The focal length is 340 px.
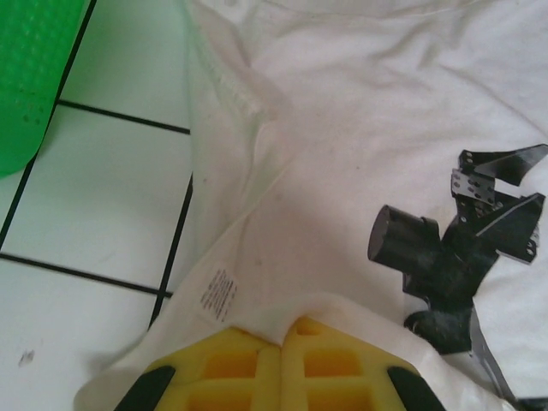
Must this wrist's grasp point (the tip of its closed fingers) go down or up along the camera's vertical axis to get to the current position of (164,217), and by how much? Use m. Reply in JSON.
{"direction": "up", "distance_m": 0.028}

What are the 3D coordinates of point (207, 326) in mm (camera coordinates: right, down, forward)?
(-35, 64, 183)

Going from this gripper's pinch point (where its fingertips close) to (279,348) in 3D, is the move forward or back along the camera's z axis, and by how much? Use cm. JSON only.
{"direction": "back", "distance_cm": 2.3}

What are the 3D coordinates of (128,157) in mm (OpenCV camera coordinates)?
(-89, -31, 210)

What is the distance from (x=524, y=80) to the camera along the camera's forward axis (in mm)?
235

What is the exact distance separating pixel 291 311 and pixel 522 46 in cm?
27.2

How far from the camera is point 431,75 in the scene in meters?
0.232

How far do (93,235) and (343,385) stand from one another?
0.607ft

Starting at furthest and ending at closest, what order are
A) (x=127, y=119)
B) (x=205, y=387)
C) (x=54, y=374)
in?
(x=127, y=119)
(x=54, y=374)
(x=205, y=387)

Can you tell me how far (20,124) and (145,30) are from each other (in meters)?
0.103

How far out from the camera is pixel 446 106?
22.9cm

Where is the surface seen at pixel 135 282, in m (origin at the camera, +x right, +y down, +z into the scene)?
(-0.080, 0.043, 0.196)

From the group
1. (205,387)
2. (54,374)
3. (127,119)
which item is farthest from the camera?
(127,119)

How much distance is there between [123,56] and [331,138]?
14.8 centimetres

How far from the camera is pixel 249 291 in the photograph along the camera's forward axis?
0.645 ft

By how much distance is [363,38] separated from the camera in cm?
23.5

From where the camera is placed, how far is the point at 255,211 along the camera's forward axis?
208mm

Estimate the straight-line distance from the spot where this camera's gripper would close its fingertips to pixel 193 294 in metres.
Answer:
0.109

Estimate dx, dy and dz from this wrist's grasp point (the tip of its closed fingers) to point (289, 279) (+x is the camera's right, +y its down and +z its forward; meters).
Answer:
(0.009, 0.008, 0.106)

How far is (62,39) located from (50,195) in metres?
0.094

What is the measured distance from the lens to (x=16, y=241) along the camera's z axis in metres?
0.197

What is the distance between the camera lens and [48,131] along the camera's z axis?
21.1 centimetres

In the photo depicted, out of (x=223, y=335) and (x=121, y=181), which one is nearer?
(x=223, y=335)

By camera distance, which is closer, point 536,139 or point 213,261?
point 213,261

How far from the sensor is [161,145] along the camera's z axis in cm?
21.3

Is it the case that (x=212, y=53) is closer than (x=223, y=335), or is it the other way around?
(x=223, y=335)

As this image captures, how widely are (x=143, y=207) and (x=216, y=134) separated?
6.4 centimetres
